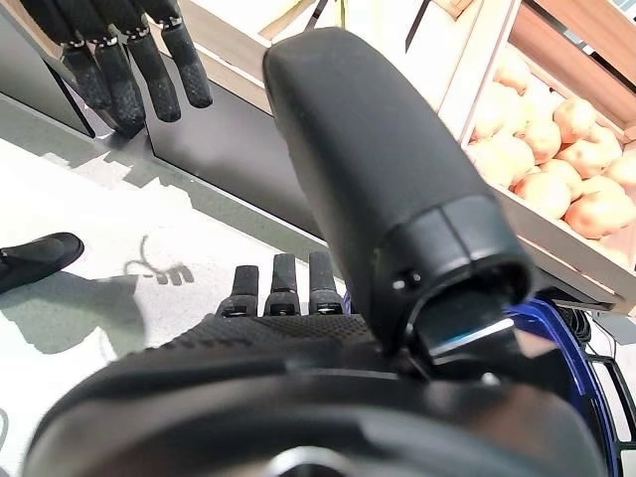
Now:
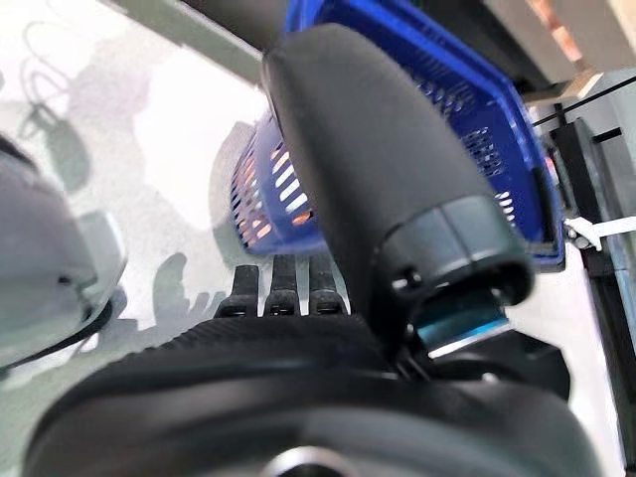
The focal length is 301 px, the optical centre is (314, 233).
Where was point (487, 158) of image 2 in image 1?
hidden
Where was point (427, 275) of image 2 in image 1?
on the gripper
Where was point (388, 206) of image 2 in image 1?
on the gripper
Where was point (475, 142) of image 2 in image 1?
hidden
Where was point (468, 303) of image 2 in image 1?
on the gripper
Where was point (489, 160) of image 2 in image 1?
hidden
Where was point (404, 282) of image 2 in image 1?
on the gripper
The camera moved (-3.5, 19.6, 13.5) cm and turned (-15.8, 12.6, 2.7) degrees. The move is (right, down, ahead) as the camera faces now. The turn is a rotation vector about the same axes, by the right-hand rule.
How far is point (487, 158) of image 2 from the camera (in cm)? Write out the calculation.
In image 1: hidden, so can't triangulate
Depth by eye ≈ 51.6 cm
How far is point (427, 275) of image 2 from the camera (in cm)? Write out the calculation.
In image 1: it moves with the camera, so can't triangulate
Depth by eye ≈ 5.1 cm
